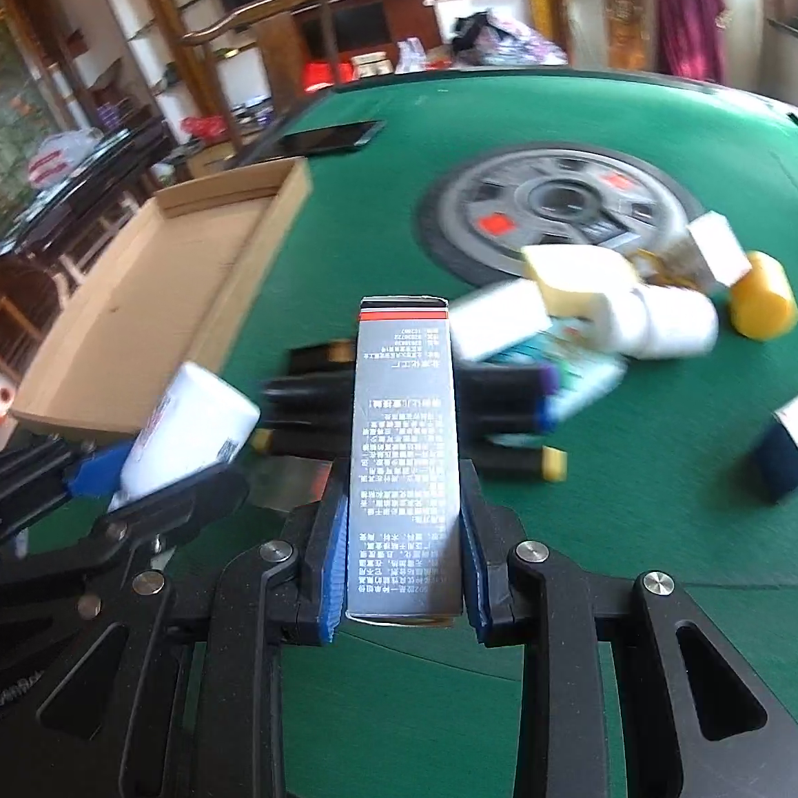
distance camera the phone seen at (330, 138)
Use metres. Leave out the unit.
0.459
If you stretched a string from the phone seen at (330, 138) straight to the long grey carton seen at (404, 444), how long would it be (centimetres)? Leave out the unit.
47.3
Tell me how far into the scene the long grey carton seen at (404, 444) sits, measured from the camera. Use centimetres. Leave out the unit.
10.2
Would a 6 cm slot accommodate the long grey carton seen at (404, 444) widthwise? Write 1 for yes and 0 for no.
1
